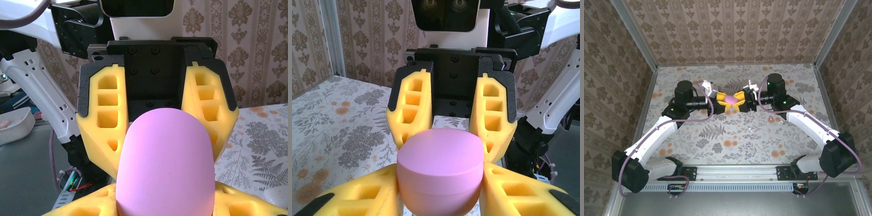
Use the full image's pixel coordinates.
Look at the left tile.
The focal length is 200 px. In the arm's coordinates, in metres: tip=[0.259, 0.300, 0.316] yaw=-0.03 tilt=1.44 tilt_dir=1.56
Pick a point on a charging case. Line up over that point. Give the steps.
Charging case: pixel (167, 177)
Where the gripper would land: (163, 194)
Error right in the picture ~ 0.004 m
Error up in the picture ~ -0.008 m (measured parallel to the ground, though from here the point appears above the landing spot)
Picture right, in the arm's axes = (cos(yaw), sin(yaw)) = (cos(-0.03), sin(-0.03)) = (1.000, -0.030)
Picture up, in the arm's axes = (-sin(yaw), cos(yaw)) = (0.030, 1.000)
Move = error right * picture right + error up * picture up = 0.004 * (1.000, -0.030) + (-0.008) * (0.030, 1.000) = (0.004, -0.008) m
Goal = tip + move = (0.259, 0.300) + (0.004, -0.008) = (0.263, 0.292) m
Distance to move = sqrt(0.004**2 + (-0.008)**2) = 0.009 m
Lined up already (within 0.02 m)? 0.009 < 0.02, so yes
